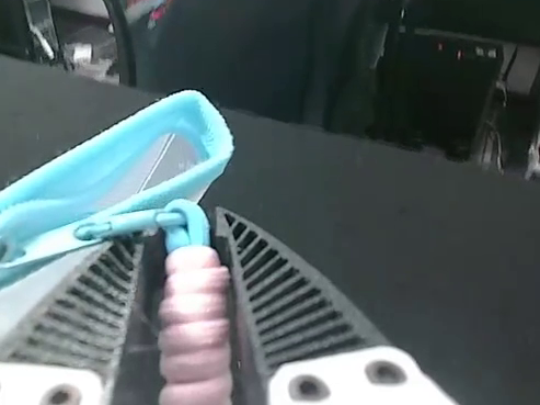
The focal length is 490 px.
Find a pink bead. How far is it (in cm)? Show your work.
Location: (193, 317)
Opposite edges: (161, 325), (229, 325)
Size in the image = 229 - 161 = 68 px
True size ≈ 1.5 cm
Depth = focal length * true size / size in the image = 490 * 1.5 / 68 = 10.8 cm
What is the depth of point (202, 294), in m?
0.114
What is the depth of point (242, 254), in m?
0.111
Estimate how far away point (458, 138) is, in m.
1.588
